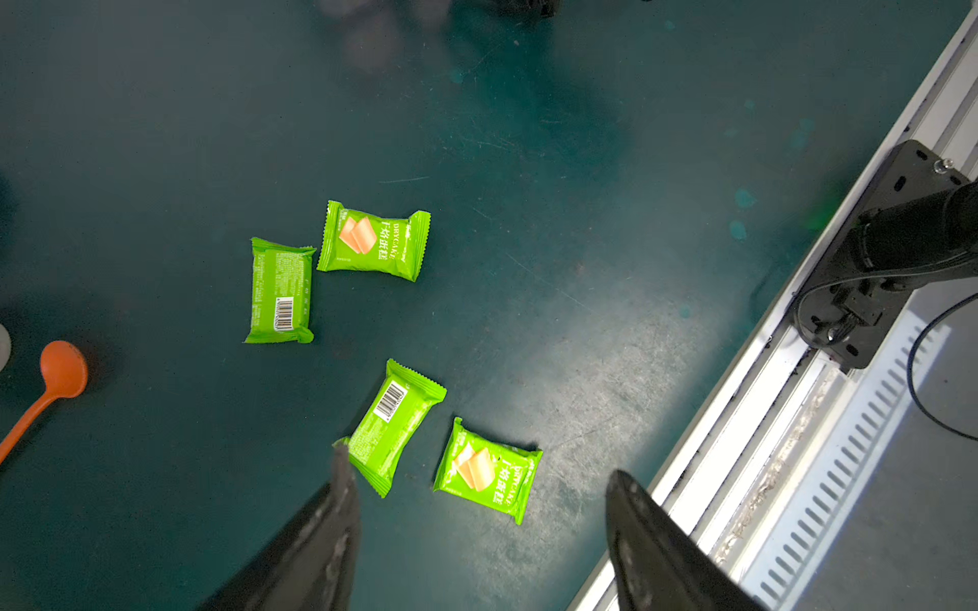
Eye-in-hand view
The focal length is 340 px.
In the left-right direction, the green cookie packet at <283, 264> is displaced from the claw by 160 millimeters left.
In the gripper's forward direction, the gap from the tips to the green cookie packet at <283, 264> measures 194 millimeters.
